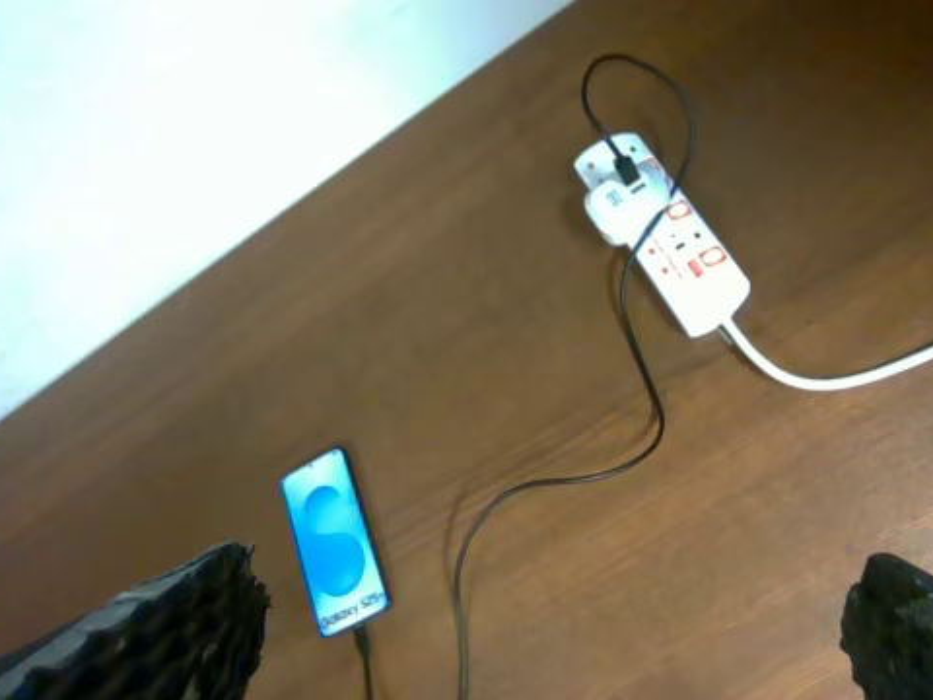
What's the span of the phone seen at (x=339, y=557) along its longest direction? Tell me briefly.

around 156 millimeters

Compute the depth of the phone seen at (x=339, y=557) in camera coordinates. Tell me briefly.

Approximately 571 millimeters.

